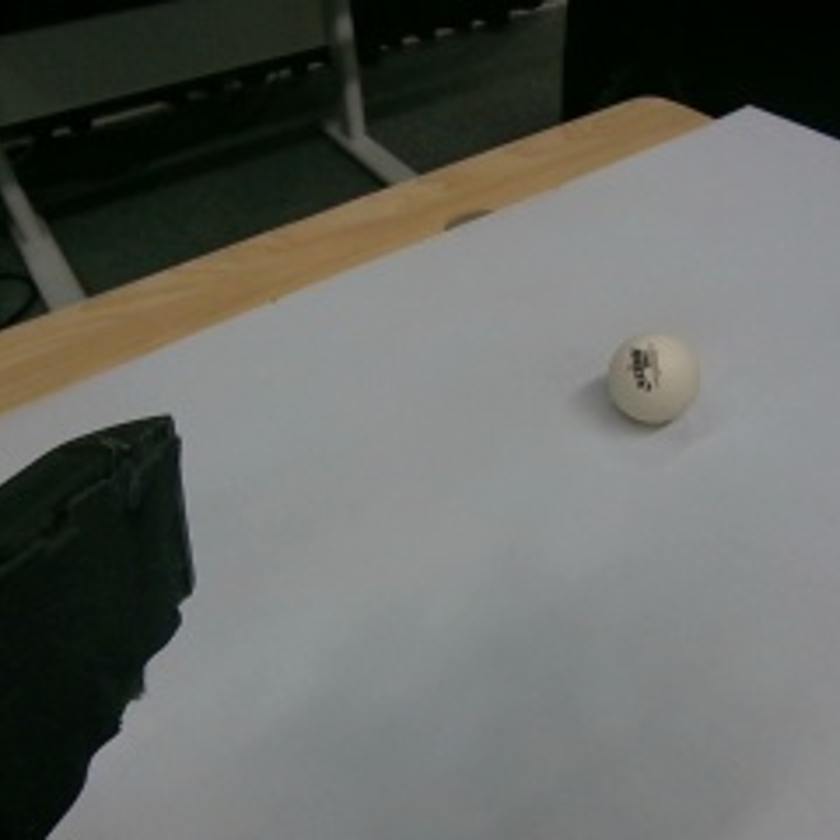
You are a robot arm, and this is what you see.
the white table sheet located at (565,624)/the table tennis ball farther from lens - the table tennis ball
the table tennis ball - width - 0.04 metres
